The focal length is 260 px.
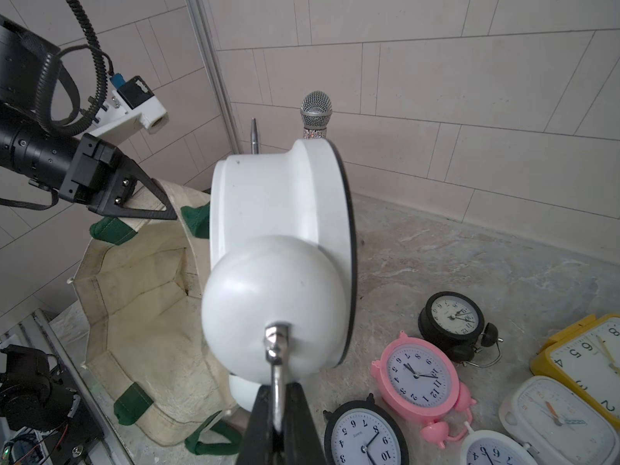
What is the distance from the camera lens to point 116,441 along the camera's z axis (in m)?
0.38

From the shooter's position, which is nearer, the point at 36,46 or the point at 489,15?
the point at 36,46

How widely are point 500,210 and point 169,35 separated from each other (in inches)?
35.40

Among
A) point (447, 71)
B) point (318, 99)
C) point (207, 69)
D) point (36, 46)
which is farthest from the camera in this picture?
point (207, 69)

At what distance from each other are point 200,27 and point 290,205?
34.19 inches

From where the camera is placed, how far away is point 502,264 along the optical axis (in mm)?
550

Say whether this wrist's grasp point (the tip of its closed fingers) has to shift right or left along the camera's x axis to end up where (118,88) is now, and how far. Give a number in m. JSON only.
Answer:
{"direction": "left", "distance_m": 0.208}

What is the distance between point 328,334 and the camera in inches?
3.38

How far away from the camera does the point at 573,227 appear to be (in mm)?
552

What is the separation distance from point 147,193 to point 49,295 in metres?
0.59

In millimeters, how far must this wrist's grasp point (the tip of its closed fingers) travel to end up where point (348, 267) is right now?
49

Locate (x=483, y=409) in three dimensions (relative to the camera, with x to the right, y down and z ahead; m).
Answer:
(0.242, 0.233, 0.383)

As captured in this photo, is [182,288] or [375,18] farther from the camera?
[375,18]

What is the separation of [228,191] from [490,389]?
0.48 meters

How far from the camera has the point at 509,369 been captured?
41.7 cm

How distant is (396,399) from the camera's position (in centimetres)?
36.5

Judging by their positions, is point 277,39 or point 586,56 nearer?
point 586,56

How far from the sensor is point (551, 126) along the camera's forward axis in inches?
19.08

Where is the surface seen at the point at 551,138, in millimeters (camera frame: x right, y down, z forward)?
(405, -147, 494)

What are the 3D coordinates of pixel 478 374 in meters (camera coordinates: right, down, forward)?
(0.253, 0.201, 0.415)

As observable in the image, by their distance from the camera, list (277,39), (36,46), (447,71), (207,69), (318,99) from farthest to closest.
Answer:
(207,69) > (277,39) > (447,71) > (318,99) > (36,46)

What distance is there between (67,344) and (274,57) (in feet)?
2.63

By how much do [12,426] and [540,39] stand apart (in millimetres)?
958

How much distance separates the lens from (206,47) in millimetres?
756

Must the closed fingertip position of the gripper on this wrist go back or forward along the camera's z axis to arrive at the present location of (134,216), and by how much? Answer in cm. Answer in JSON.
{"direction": "forward", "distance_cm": 18.8}

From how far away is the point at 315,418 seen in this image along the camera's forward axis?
38.8 centimetres

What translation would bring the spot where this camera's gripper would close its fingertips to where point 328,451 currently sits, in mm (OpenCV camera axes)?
(33, 214, 243)
